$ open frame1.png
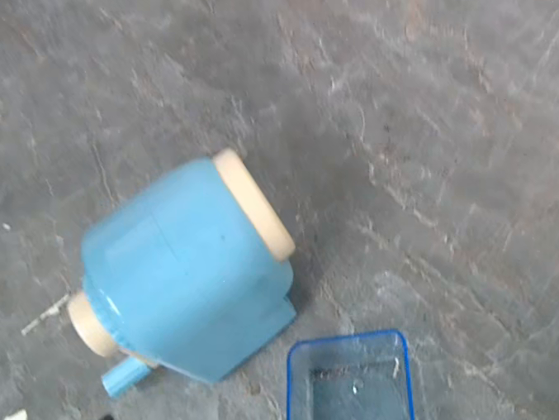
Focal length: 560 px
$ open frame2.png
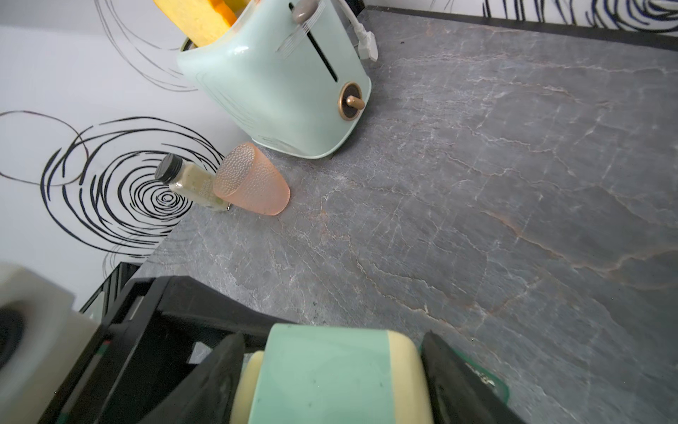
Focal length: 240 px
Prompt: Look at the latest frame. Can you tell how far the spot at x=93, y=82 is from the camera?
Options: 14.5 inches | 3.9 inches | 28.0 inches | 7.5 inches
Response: 14.5 inches

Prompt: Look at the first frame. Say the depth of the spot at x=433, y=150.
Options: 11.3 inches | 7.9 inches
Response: 11.3 inches

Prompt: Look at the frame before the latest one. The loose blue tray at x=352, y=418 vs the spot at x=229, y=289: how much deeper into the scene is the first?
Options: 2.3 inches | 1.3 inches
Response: 1.3 inches

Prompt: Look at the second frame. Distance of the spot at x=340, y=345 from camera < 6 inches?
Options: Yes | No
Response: Yes

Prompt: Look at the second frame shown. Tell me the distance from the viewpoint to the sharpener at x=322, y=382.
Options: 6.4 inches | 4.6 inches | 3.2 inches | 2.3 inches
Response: 3.2 inches

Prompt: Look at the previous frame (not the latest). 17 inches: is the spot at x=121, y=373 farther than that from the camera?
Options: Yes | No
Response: No

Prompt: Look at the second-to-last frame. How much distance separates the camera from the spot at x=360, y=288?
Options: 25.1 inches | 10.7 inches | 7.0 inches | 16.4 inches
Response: 10.7 inches

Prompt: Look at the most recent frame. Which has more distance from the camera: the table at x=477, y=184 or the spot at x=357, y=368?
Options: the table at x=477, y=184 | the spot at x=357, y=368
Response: the table at x=477, y=184

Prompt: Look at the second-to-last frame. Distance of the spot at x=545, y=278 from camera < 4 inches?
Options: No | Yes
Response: No

